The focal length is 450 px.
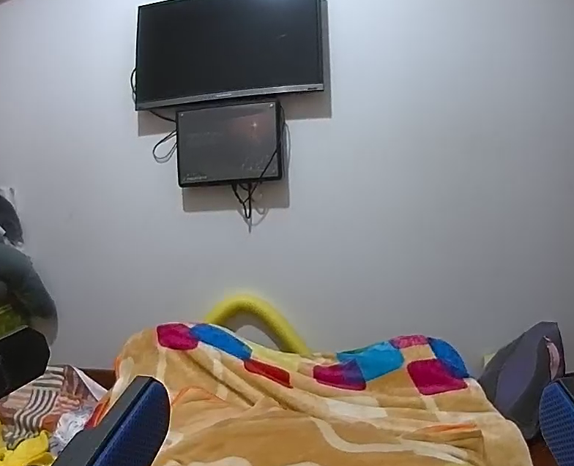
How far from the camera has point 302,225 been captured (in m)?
1.68

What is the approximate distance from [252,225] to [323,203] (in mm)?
276

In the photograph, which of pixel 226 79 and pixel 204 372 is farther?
pixel 226 79

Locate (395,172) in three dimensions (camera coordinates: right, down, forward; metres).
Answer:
(0.395, -0.226, 1.623)

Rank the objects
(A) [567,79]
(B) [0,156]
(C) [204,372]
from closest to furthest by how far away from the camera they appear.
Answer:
(C) [204,372] → (A) [567,79] → (B) [0,156]

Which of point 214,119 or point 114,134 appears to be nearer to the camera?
point 214,119

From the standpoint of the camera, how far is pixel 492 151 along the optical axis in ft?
5.16

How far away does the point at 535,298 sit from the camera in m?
1.61

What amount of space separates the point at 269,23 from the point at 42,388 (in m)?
1.43

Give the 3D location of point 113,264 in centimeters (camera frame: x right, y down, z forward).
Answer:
(-72.6, 12.2, 178.3)

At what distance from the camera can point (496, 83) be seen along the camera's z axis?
1.54 meters

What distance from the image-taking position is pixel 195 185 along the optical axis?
1.65 metres

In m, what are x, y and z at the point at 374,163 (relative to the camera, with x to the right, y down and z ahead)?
(0.317, -0.257, 1.629)

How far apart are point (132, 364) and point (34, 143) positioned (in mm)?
1340

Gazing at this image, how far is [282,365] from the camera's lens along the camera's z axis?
1.01 metres

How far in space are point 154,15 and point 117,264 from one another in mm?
1004

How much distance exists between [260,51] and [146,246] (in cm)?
86.4

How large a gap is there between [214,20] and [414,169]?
0.94 metres

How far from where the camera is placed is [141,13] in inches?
62.59

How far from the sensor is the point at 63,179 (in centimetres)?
177.4

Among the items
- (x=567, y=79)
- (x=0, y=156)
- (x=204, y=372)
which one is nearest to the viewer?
(x=204, y=372)

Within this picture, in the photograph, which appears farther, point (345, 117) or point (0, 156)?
point (0, 156)

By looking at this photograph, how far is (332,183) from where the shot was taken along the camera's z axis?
165.4cm
